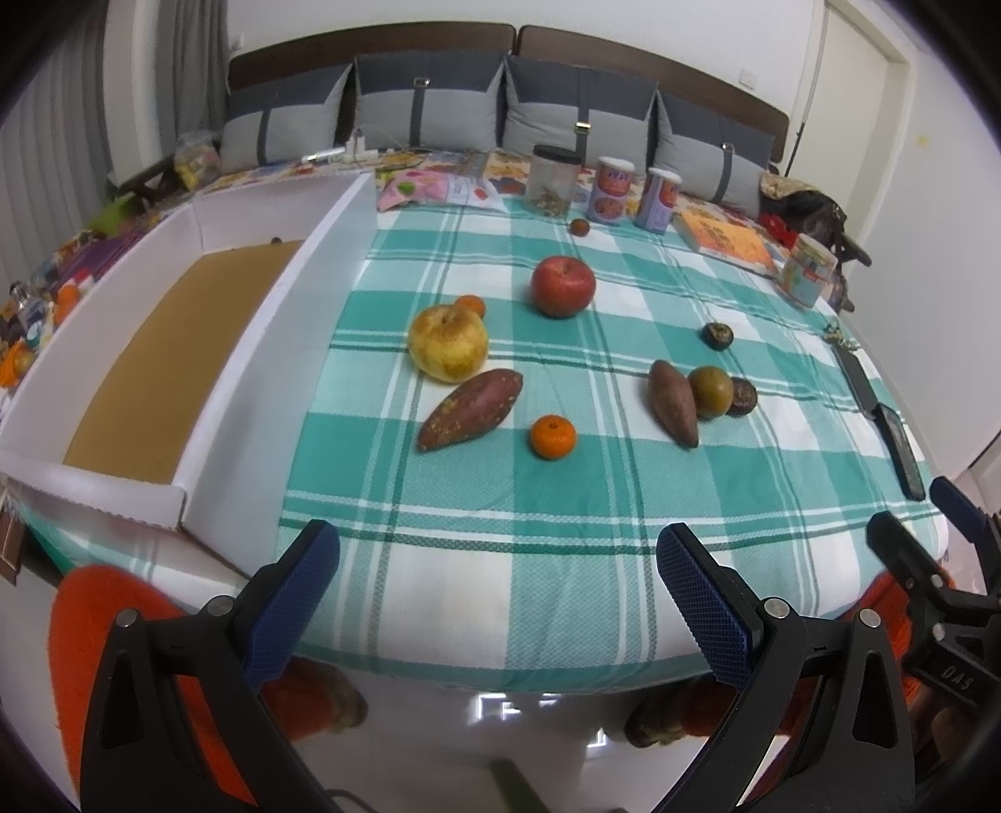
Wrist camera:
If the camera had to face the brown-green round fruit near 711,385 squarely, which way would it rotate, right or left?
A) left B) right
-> B)
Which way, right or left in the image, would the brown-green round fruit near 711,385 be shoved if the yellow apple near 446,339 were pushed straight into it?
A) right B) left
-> A)
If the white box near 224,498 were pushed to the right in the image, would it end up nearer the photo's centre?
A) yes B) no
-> A)
